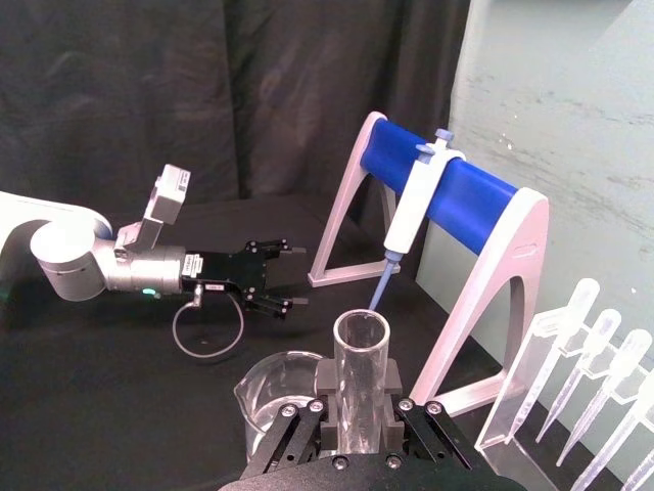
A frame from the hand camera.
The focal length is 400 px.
The range from the camera to the spot at pixel column 522, row 275 is 37.4 cm.
From the lens, the spot at pixel column 208, row 70 is about 75.1 cm away.
The distance between the camera and the spot at pixel column 483, row 240 comes out to 37.2 cm.
Of the two, the spot at pixel column 194, row 81 and the spot at pixel column 604, row 152, the farther is the spot at pixel column 194, row 81.
Of the two, the spot at pixel column 367, row 222 and the spot at pixel column 222, row 288, the farther is the spot at pixel column 367, row 222.
The distance from the spot at pixel column 208, row 70 to the spot at pixel column 222, row 288 is 48.1 cm.
